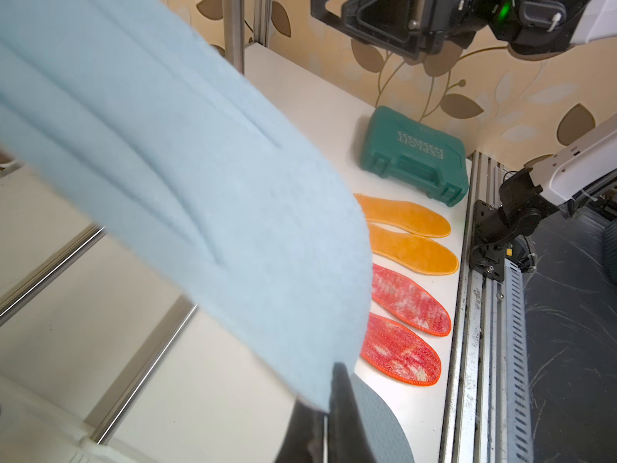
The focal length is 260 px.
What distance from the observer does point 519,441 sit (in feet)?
1.121

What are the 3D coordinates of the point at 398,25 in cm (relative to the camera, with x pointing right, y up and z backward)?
(8.3, 17.5, -22.8)

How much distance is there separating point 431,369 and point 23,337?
504 mm

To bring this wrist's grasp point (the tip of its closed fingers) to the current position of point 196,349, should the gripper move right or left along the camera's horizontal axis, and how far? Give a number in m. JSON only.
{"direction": "left", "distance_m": 0.144}

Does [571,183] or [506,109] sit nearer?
[571,183]

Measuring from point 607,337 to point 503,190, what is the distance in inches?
13.62

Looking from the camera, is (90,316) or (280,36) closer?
(90,316)

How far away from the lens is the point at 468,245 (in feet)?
1.703

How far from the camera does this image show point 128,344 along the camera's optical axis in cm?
32.2

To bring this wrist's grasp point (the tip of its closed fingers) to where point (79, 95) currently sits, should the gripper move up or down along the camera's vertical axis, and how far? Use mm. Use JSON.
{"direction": "up", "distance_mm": 81}

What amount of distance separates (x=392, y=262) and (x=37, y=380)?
0.476 metres

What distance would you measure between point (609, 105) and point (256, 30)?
91.3cm

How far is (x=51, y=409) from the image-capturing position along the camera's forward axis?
28.1 centimetres

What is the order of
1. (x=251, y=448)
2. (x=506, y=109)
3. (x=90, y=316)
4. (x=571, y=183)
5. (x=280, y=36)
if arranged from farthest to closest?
(x=280, y=36), (x=506, y=109), (x=571, y=183), (x=90, y=316), (x=251, y=448)

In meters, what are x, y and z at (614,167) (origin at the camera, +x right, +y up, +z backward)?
(0.439, 0.086, -0.338)

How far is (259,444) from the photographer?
0.295m

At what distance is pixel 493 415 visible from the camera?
1.161 ft

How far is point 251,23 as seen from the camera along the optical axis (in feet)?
2.461

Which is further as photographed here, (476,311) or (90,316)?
(476,311)

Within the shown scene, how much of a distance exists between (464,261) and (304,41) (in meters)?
0.715

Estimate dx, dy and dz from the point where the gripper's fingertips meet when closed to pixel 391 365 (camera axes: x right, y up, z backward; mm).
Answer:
(113, -128, -265)

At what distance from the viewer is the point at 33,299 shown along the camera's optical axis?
328 mm

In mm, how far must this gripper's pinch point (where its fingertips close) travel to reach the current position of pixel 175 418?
287

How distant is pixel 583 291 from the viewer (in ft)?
1.689

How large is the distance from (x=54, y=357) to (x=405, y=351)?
0.430 meters

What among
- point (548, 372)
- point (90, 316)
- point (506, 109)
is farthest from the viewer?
point (506, 109)

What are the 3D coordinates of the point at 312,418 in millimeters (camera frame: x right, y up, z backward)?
(1, -46, -68)
